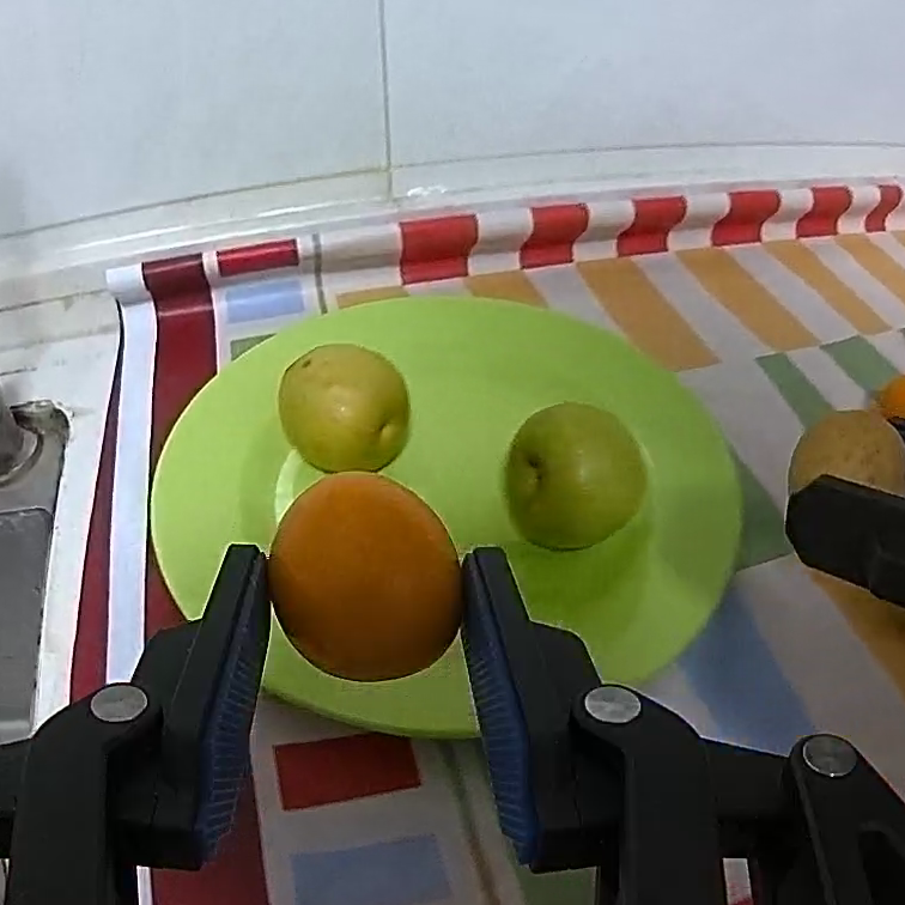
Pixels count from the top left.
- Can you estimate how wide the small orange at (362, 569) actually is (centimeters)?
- About 3.1 cm.
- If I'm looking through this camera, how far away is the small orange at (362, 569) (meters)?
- About 0.109 m from the camera.
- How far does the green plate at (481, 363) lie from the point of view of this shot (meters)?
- About 0.332 m.
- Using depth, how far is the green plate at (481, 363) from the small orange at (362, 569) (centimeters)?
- My estimate is 23.2 cm.
